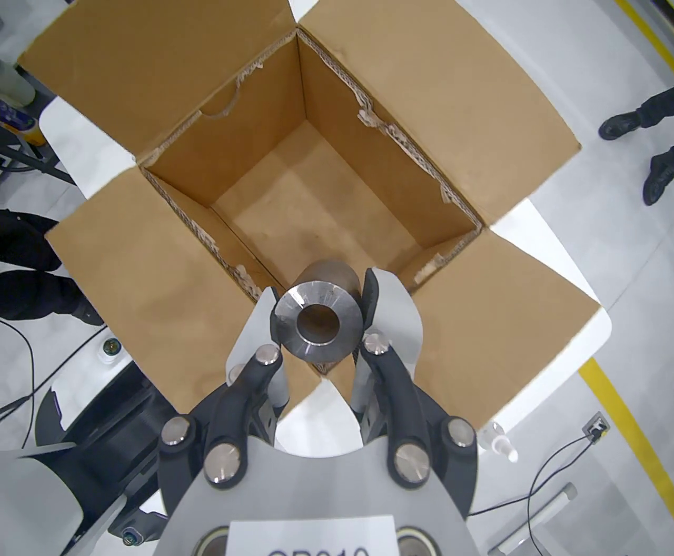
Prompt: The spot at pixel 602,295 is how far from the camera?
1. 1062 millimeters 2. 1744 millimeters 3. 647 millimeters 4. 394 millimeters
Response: 1.

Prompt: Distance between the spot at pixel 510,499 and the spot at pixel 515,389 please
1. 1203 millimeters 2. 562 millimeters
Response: 1.

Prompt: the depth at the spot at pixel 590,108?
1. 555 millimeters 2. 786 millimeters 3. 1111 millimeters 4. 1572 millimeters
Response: 3.

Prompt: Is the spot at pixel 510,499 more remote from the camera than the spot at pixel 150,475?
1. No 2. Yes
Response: 2.

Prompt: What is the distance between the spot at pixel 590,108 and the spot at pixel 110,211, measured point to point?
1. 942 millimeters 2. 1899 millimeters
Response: 2.

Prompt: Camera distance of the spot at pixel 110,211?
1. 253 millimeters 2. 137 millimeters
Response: 1.

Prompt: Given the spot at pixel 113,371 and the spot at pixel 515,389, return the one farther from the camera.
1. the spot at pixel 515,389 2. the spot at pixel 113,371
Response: 2.

